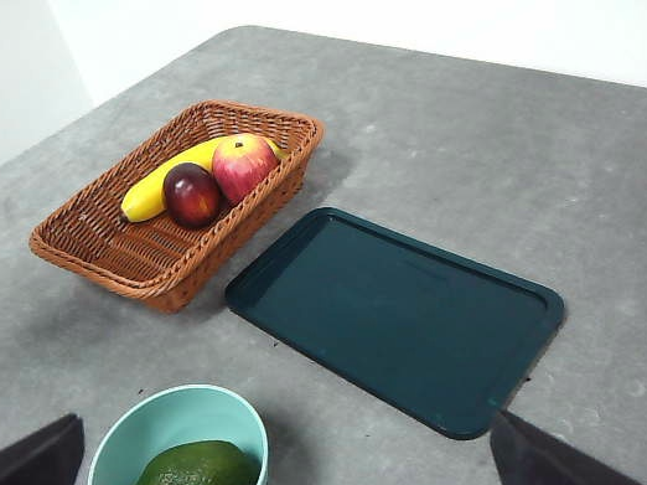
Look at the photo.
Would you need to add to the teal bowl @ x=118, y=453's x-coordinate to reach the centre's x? Yes.
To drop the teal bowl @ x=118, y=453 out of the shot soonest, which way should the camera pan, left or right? Right.
